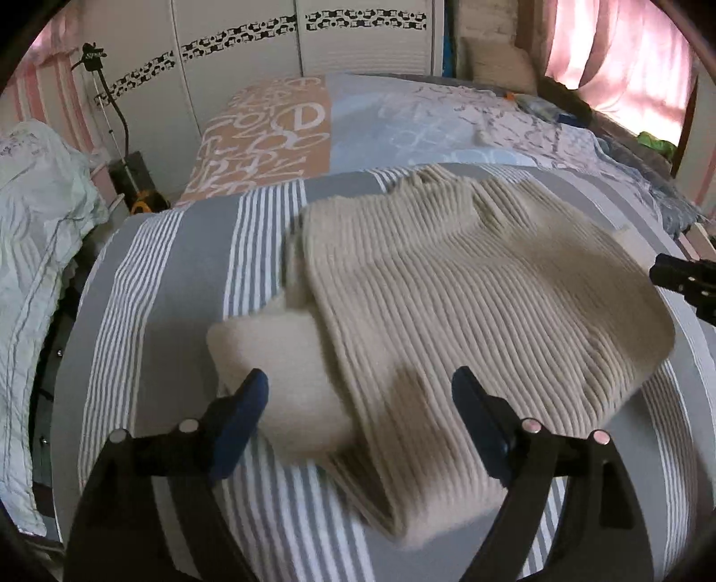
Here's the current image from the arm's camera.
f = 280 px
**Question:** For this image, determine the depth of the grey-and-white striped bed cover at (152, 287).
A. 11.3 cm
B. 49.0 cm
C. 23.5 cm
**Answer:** C.

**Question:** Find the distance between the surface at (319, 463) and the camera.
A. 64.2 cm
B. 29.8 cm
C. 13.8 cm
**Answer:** C.

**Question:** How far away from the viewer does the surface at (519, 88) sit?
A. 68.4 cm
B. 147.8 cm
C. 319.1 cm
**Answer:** B.

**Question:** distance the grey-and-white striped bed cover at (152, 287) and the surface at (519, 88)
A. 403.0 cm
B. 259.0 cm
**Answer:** B.

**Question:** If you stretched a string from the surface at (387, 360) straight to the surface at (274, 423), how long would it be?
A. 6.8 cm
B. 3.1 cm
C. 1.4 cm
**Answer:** A.

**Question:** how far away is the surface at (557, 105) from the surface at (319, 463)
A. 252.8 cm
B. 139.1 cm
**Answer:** A.

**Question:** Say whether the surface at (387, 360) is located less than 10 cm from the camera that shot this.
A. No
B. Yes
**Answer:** A.

